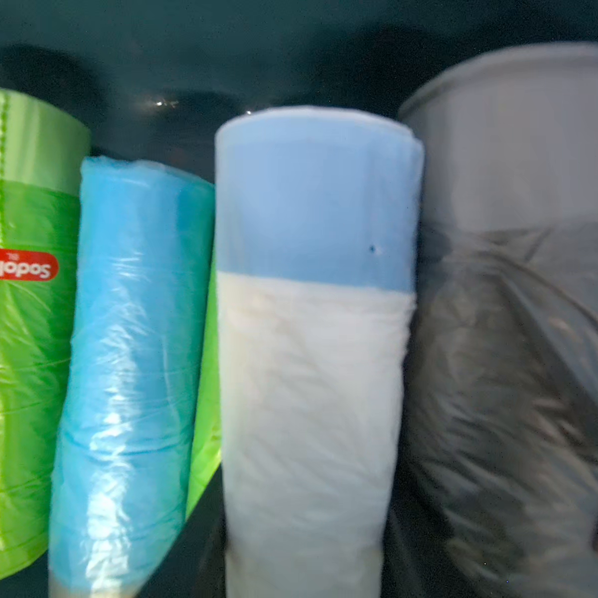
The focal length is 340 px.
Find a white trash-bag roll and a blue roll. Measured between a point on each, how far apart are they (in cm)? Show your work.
White trash-bag roll: pixel (319, 171), depth ~ 5.8 cm
Blue roll: pixel (123, 457), depth ~ 10.1 cm
Gap across the image ~ 8.7 cm
Depth gap = 10.1 - 5.8 = 4.3 cm
Distance = sqrt(gap across the image**2 + depth gap**2) = sqrt(8.7**2 + 4.3**2) = 9.7 cm
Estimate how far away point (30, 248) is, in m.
0.106
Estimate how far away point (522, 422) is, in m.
0.062
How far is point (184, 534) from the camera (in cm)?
7.1
